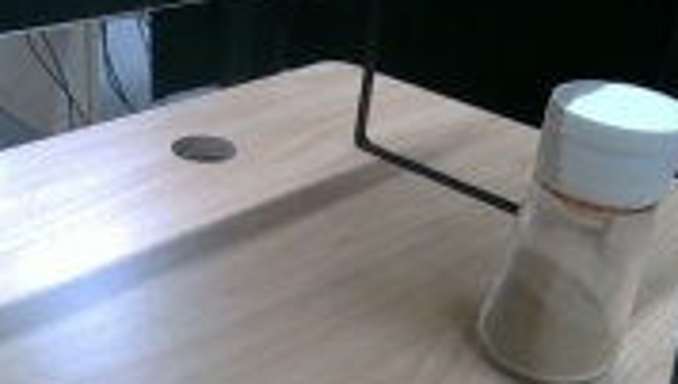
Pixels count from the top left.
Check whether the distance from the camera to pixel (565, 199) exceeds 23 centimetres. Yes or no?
yes
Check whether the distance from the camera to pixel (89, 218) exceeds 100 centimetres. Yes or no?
no
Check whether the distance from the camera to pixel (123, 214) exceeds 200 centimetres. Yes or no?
no
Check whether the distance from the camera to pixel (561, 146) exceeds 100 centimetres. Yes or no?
no
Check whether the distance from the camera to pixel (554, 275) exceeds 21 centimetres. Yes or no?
yes
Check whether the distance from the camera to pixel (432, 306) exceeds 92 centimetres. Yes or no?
no
